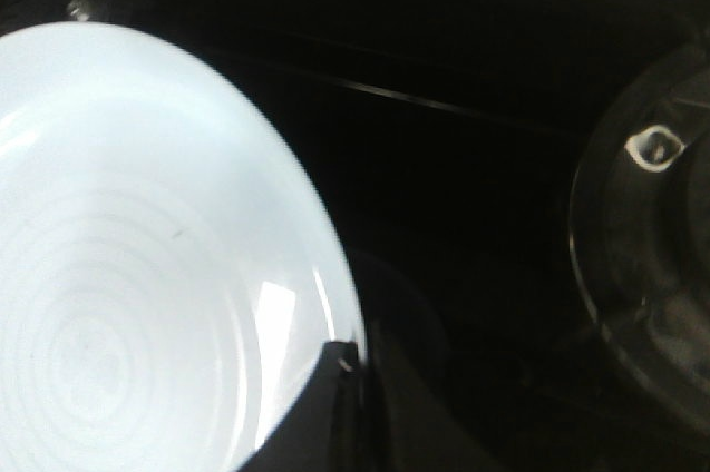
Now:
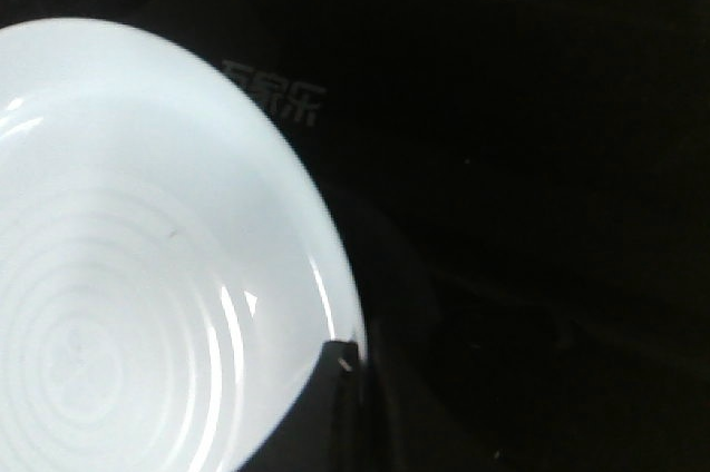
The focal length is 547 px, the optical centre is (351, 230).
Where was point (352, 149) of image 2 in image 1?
hidden
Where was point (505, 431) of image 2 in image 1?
out of view
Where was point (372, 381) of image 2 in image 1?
on the gripper
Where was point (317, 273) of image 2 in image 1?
moved
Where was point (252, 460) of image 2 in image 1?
on the gripper
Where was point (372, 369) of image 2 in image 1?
on the gripper
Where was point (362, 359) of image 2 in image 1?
on the gripper
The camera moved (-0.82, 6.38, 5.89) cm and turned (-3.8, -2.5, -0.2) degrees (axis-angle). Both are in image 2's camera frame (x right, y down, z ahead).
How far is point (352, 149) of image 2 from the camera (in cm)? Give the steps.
In image 1: hidden, so can't triangulate
Depth ≈ 18.9 cm
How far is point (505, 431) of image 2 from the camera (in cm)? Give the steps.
In image 1: out of view, so can't triangulate
Depth ≈ 16.1 cm
